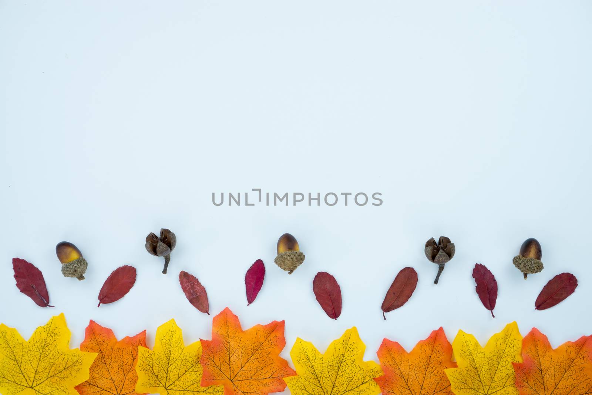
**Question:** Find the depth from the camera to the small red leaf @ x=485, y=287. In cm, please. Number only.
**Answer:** 40.4

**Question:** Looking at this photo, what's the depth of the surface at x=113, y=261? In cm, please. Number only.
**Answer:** 41.8

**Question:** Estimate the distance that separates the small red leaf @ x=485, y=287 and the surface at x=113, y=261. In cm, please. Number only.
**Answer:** 29.9

